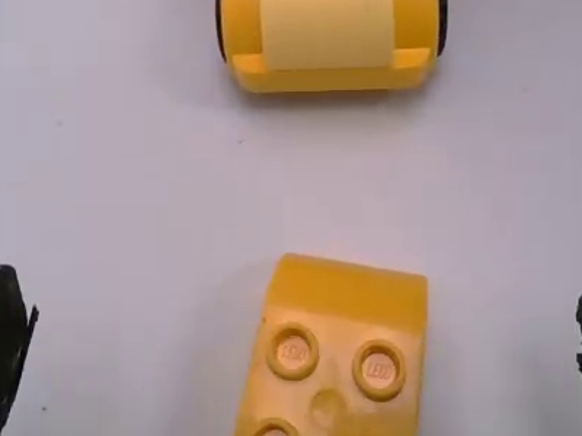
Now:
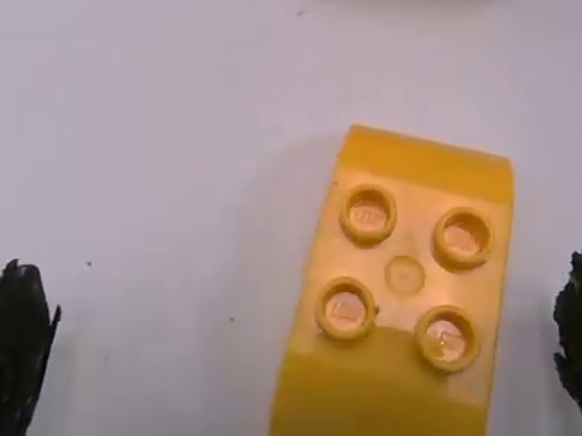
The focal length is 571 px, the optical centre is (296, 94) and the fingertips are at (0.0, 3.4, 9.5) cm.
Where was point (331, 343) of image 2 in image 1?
out of view
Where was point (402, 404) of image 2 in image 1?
out of view
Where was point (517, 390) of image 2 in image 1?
out of view
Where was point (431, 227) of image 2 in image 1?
[350, 360]
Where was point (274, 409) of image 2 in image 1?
out of view
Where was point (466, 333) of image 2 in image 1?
out of view
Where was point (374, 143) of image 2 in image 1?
[301, 274]
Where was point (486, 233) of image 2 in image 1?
[400, 363]
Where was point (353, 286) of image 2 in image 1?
[280, 426]
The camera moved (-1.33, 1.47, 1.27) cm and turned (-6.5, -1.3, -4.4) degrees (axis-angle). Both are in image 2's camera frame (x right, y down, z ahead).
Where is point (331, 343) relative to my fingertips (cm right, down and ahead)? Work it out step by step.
Match in image 1: out of view, so can't triangulate
Depth ≈ 8.8 cm
Right of the camera = (x - centre x) * depth / focal length = (331 - 296) * 8.8 / 571 = 0.5 cm
Down from the camera = (y - centre y) * depth / focal length = (343 - 94) * 8.8 / 571 = 3.8 cm
Offset = (right, down, depth) - fingertips = (0.5, 3.8, 8.8) - (0.0, 3.4, 9.5) = (0.5, 0.4, -0.7) cm
Is that point where the fingertips would close? yes
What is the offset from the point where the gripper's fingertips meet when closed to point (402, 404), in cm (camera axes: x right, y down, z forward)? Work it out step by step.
Match in image 1: out of view, so can't triangulate
Depth ≈ 8.5 cm
Right of the camera = (x - centre x) * depth / focal length = (402 - 296) * 8.5 / 571 = 1.6 cm
Down from the camera = (y - centre y) * depth / focal length = (404 - 94) * 8.5 / 571 = 4.6 cm
Offset = (right, down, depth) - fingertips = (1.6, 4.6, 8.5) - (0.0, 3.4, 9.5) = (1.6, 1.2, -1.0) cm
Is that point where the fingertips would close? yes
